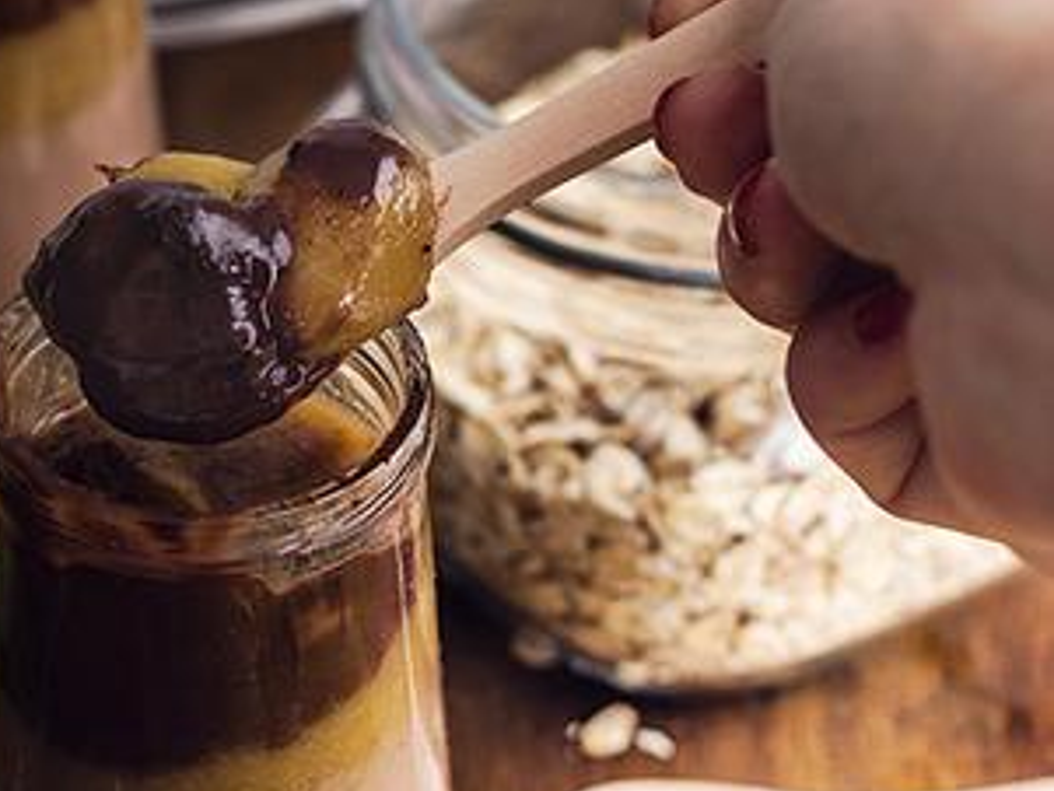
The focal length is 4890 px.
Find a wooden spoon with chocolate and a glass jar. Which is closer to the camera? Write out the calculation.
Wooden spoon with chocolate: at (320, 236), depth ≈ 58.6 cm
Glass jar: at (621, 274), depth ≈ 69.5 cm
Compare the depths: 58.6 < 69.5
Answer: wooden spoon with chocolate
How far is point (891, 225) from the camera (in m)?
0.550
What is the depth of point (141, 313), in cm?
58.4
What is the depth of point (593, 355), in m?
0.711
